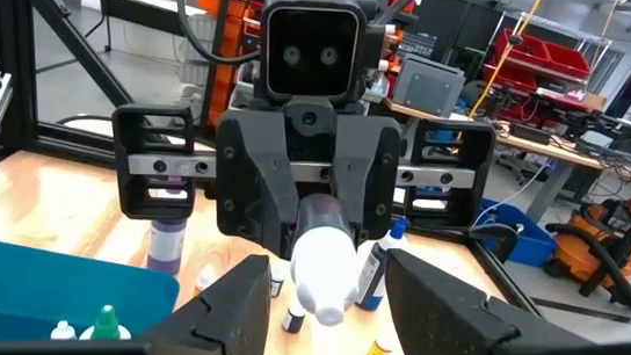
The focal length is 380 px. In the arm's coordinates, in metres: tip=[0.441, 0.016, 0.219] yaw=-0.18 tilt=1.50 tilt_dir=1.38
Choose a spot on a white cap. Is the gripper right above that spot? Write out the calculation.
White cap: pixel (323, 254)
Where the gripper would land: (330, 264)
Error right in the image ≈ -0.006 m
Error up in the image ≈ -0.013 m (measured parallel to the ground, though from here the point appears above the landing spot)
Image right, in the arm's axes = (cos(yaw), sin(yaw)) = (cos(-0.18), sin(-0.18)) = (0.984, -0.179)
Image up, in the arm's axes = (-sin(yaw), cos(yaw)) = (0.179, 0.984)
Move = error right · image right + error up · image up = -0.006 · (0.984, -0.179) + (-0.013) · (0.179, 0.984) = (-0.008, -0.012) m
Target = tip + move = (0.441, 0.016) + (-0.008, -0.012) = (0.433, 0.004) m
Distance to move = √((-0.008)² + (-0.012)²) = 0.014 m
Lined up (within 0.02 m)? 0.014 < 0.02, so yes
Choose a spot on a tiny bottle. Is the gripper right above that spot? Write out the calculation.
Tiny bottle: pixel (372, 285)
Where the gripper would land: (330, 264)
Error right in the image ≈ 0.121 m
Error up in the image ≈ 0.250 m (measured parallel to the ground, though from here the point appears below the landing spot)
Image right, in the arm's axes = (cos(yaw), sin(yaw)) = (cos(-0.18), sin(-0.18)) = (0.984, -0.179)
Image up, in the arm's axes = (-sin(yaw), cos(yaw)) = (0.179, 0.984)
Move = error right · image right + error up · image up = 0.121 · (0.984, -0.179) + 0.250 · (0.179, 0.984) = (0.164, 0.224) m
Target = tip + move = (0.441, 0.016) + (0.164, 0.224) = (0.605, 0.240) m
Distance to move = √(0.164² + 0.224²) = 0.278 m
Lined up (within 0.02 m)? 0.278 ≥ 0.02, so no
